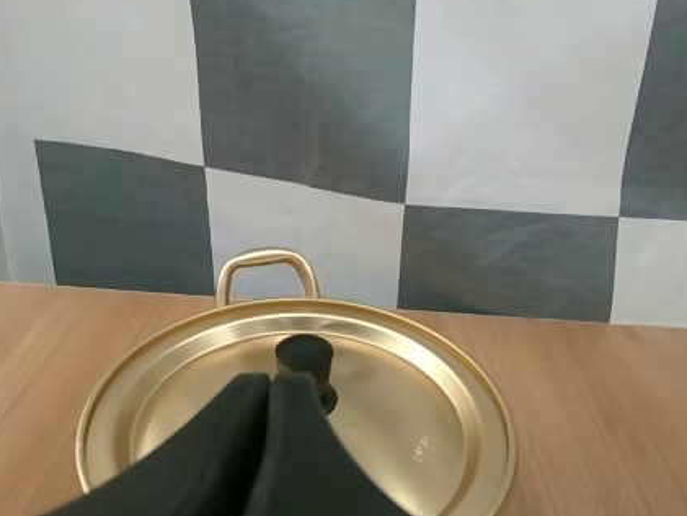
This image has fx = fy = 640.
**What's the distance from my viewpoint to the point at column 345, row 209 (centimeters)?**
46 cm.

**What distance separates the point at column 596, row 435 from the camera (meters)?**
0.36 m.

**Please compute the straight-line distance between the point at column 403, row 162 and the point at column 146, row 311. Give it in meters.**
0.21 m.

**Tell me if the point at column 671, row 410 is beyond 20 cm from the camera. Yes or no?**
Yes.

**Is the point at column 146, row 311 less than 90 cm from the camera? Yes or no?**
Yes.

